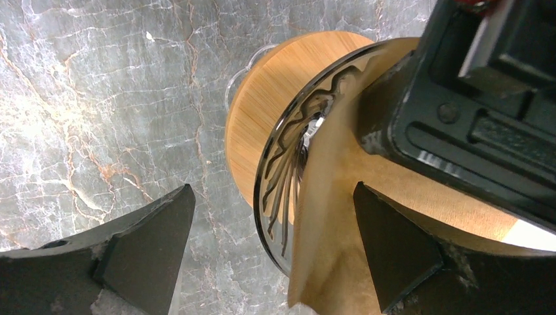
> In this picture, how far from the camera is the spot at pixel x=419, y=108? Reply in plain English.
Around 0.051 m.
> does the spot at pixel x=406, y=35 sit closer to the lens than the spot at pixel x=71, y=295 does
no
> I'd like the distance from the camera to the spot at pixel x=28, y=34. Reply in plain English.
Its depth is about 0.169 m.
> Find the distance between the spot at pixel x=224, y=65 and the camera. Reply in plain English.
Close to 0.221 m.
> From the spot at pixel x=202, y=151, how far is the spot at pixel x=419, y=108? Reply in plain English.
Somewhere around 0.209 m.
